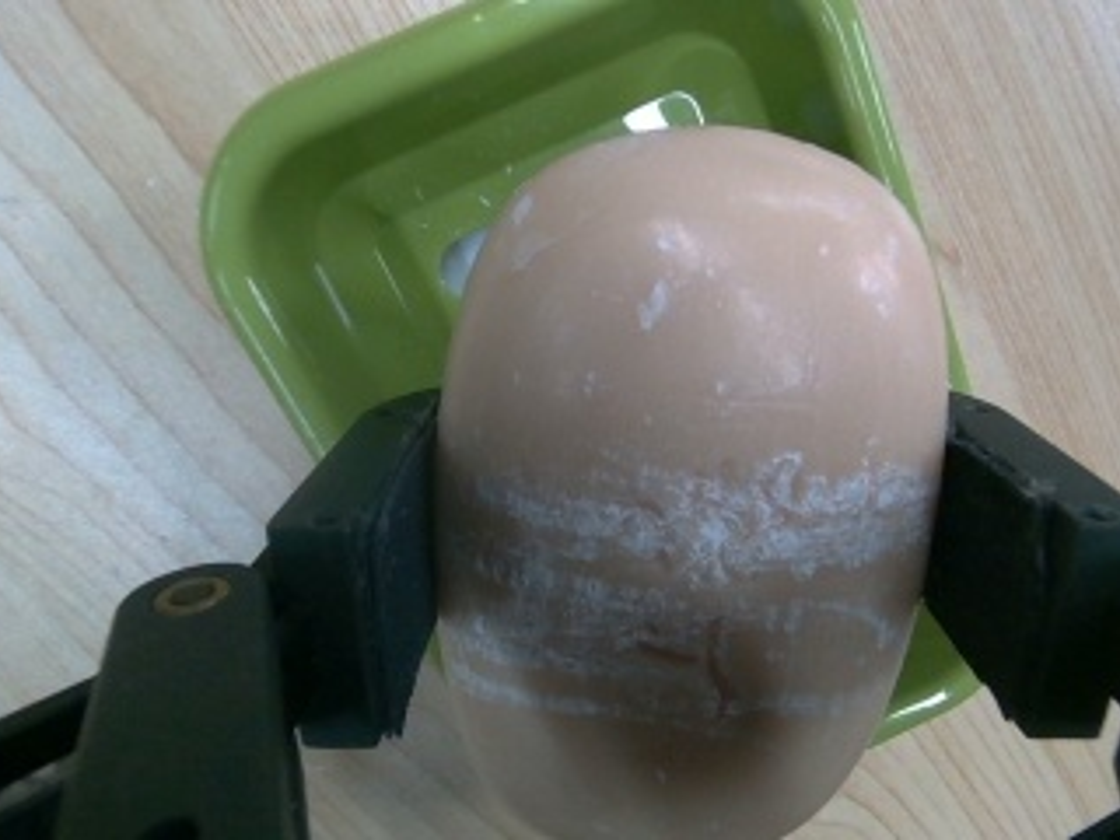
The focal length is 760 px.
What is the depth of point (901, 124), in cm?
13.7
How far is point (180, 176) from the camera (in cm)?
12.3
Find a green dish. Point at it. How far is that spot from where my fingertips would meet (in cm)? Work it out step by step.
Where the fingertips would meet: at (692, 463), depth ≈ 11.2 cm
Green dish: at (372, 166), depth ≈ 11.4 cm
Forward = object depth − fingertip depth = 11.4 − 11.2 = 0.2 cm
Right of the fingertips ≈ -4.8 cm
Down from the fingertips ≈ -4.4 cm
Total distance = √(forward² + right² + down²) = √(0.2² + (-4.8)² + (-4.4)²) = 6.5 cm
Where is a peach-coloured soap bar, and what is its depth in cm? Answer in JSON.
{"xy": [698, 379], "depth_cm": 6.8}
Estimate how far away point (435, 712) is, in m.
0.155
